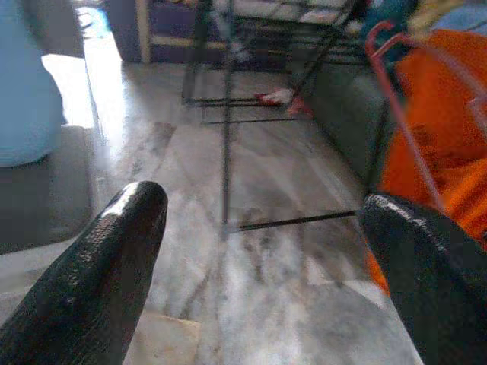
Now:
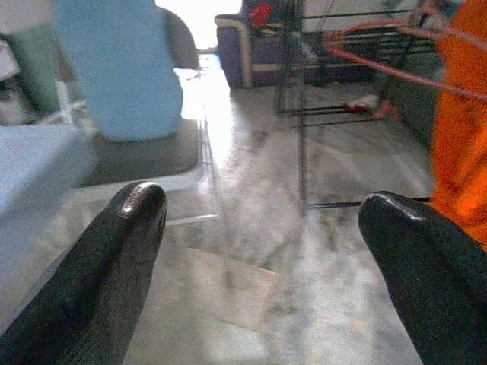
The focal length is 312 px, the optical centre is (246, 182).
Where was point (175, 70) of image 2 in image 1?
[45, 59]
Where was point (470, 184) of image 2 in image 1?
hidden
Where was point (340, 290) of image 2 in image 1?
[272, 335]
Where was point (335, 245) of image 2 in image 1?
[262, 277]
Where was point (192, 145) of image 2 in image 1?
[81, 181]
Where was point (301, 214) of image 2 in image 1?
[222, 237]
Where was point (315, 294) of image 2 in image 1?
[245, 346]
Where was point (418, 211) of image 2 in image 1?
on the gripper
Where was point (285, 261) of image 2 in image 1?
[208, 305]
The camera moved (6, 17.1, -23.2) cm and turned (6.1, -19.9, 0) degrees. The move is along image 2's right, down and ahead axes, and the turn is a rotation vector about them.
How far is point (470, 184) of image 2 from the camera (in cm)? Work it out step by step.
Match in image 1: hidden, so can't triangulate
Depth by eye: about 69.3 cm
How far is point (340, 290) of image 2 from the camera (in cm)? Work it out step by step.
Match in image 1: (272, 335)
Lens distortion: small
With the camera's turn undone = (272, 335) rotated by (-6.1, 19.9, 0) degrees = (395, 397)
Disparity in y = 397 - 290 = 107 px
Pixels from centre = 397 - 182 = 215 px
Depth = (focal length * move down - pixels from centre * move ahead) / disparity = (312 * 17.1 - 215 * (-23.2)) / 107 = (5335.2 - (-4988)) / 107 = 10323.2 / 107 = 96.5 cm
